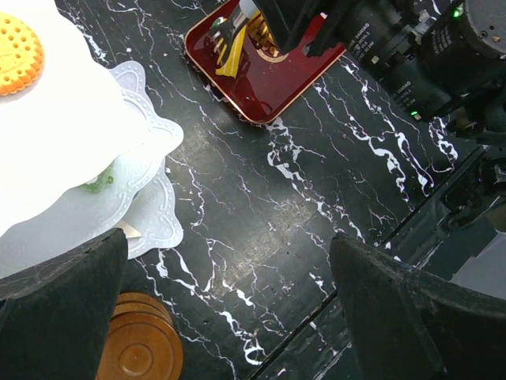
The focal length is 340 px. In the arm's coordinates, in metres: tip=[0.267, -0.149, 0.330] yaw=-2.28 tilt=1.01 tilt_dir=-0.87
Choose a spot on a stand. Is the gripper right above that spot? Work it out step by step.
Stand: at (62, 127)
Spot straight below the gripper: (172, 233)
Offset right in the picture ~ -0.082 m
Offset up in the picture ~ 0.059 m
Picture right, in the arm's axes = (cos(yaw), sin(yaw)) = (cos(-2.28), sin(-2.28)) = (-0.651, -0.759)
Picture up, in the arm's axes = (-sin(yaw), cos(yaw)) = (0.759, -0.651)
Move = offset right * picture right + offset up * picture up = -0.082 * (-0.651, -0.759) + 0.059 * (0.759, -0.651) = (0.098, 0.024) m
Target = tip + move = (0.267, -0.149) + (0.098, 0.024) = (0.365, -0.125) m
Distance to move = sqrt(0.098**2 + 0.024**2) = 0.101 m
Lined up (within 0.02 m)? 0.101 >= 0.02, so no
